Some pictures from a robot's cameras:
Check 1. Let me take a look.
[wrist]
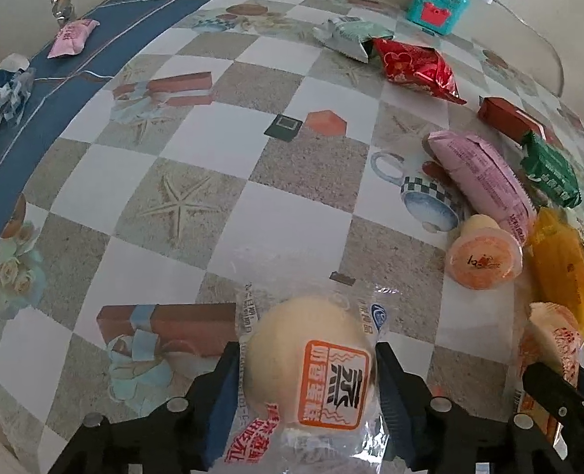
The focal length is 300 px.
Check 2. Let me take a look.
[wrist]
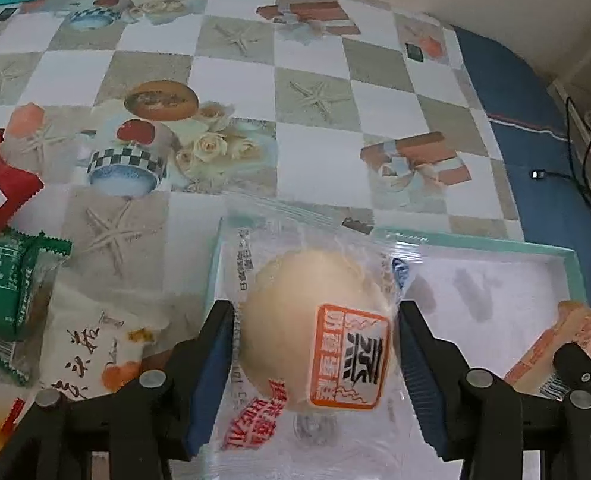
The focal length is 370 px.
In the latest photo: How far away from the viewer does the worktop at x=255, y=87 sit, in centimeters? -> 25.5 cm
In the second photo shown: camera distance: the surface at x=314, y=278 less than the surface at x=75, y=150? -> yes
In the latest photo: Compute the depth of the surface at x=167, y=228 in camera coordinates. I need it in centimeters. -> 20.1 cm
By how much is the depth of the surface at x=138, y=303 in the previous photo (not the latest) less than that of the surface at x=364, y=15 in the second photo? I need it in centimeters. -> 18.9 cm
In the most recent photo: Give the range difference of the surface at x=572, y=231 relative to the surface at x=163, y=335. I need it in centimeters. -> 12.7 cm
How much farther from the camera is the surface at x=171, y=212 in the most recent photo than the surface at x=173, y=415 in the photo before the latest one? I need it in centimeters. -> 14.1 cm
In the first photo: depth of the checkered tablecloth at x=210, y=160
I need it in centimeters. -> 18.0 cm
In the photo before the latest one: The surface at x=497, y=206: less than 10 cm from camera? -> no
